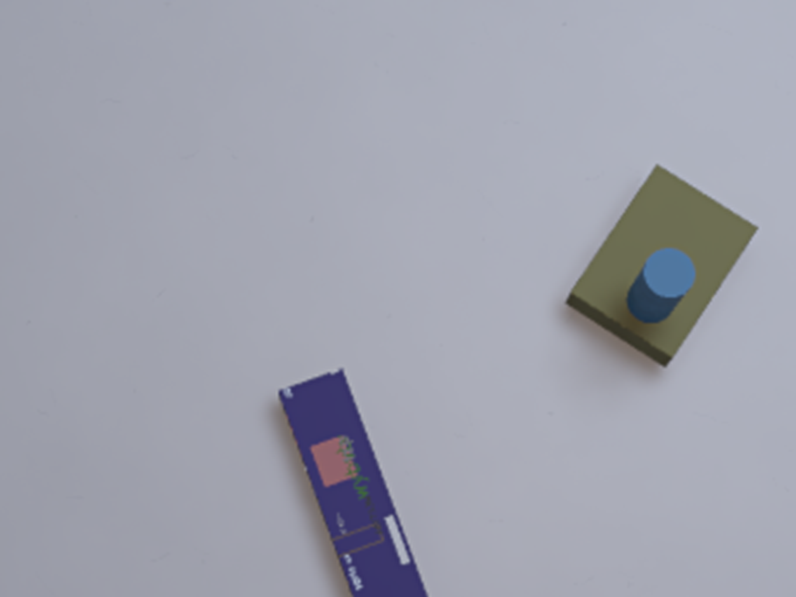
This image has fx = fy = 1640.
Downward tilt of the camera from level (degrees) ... 74°
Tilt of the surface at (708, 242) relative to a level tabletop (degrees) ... 0°
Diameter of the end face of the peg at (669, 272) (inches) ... 0.9 inches
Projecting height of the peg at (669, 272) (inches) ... 1.8 inches
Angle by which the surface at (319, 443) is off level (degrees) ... 0°
